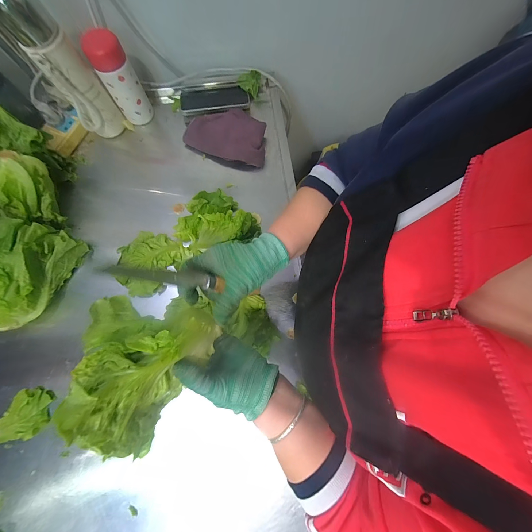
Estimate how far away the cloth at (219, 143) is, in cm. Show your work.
Edge pixels: (186, 125), (265, 160)
Physical size ≈ 19.3 cm
Size in pixels = sqrt((265 - 186)^2 + (160 - 125)^2) = 86 px
Focal length ≈ 250 px
Depth = focal length * physical size / size in pixels = 250 * 19.3 / 86 = 56.1 cm
